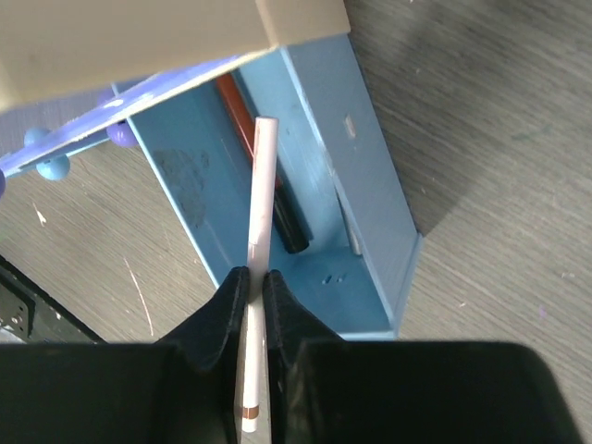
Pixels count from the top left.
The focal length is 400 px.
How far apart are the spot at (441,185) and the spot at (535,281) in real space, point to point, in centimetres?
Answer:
Approx. 6.3cm.
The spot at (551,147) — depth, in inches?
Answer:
Approx. 6.7in.
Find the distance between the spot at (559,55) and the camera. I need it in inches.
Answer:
Approx. 6.1in.
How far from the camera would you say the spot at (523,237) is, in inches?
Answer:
Approx. 7.4in.
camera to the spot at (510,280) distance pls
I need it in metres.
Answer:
Approx. 0.200m.
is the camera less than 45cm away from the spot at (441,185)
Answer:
Yes.
